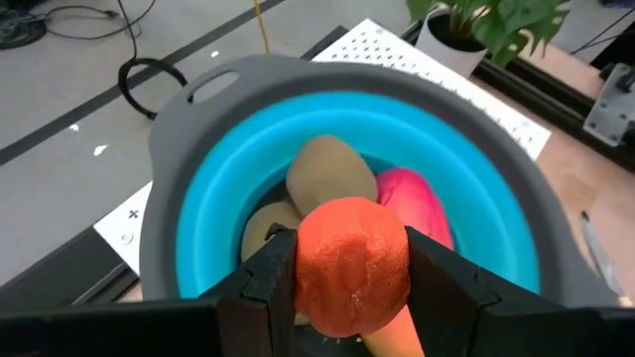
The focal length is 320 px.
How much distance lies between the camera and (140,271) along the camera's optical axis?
0.128 meters

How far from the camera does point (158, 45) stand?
64.02 inches

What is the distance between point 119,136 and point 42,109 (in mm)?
381

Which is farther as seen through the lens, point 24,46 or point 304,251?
point 24,46

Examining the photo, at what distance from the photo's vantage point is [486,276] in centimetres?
7.0

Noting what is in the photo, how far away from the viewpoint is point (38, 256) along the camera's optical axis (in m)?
1.102

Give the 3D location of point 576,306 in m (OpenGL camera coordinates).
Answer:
(0.111, -0.054, -0.137)

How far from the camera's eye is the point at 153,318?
36mm

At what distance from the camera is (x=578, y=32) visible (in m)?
2.011

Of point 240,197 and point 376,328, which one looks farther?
point 240,197

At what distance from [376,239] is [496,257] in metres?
0.126

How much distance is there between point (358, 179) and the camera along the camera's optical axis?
6.80 inches

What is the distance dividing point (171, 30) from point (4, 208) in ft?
3.617

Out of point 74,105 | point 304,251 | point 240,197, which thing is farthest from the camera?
point 74,105

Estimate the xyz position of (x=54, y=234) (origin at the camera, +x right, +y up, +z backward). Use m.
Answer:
(-0.956, -0.189, -1.141)

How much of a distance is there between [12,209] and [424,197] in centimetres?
155.0

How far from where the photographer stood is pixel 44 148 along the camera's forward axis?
4.266ft

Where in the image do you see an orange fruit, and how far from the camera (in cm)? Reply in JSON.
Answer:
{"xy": [352, 263], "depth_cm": 8.8}
